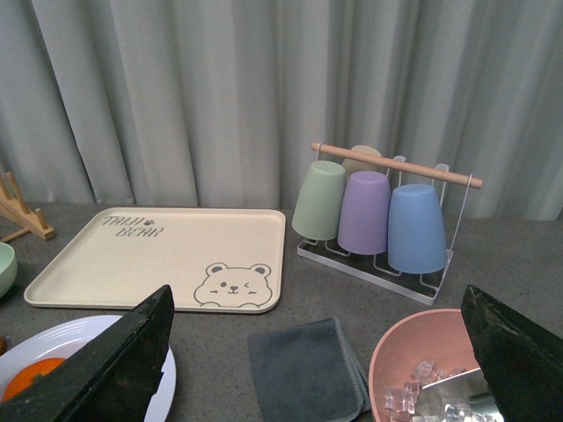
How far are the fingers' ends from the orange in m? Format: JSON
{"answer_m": 0.439}
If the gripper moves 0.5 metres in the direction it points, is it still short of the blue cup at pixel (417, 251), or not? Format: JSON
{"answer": false}
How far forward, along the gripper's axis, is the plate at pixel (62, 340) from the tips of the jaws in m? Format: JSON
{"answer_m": 0.213}
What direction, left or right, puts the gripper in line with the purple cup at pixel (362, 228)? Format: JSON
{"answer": "right"}
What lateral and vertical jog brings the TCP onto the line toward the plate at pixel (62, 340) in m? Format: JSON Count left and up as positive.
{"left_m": 0.277, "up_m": -0.275}
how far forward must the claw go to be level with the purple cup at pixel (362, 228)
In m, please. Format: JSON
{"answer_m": 0.342}
